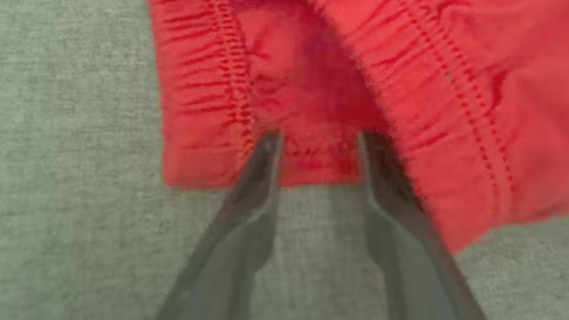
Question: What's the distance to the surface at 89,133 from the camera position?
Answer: Roughly 9.6 cm from the viewpoint.

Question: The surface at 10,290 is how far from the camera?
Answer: The depth is 8.7 cm.

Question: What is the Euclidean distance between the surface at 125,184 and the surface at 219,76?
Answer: Just about 3.1 cm.

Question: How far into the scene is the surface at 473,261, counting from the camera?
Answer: Roughly 10.1 cm from the viewpoint.

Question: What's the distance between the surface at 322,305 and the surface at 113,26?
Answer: I get 8.5 cm.

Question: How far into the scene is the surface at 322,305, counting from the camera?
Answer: 9.4 cm.

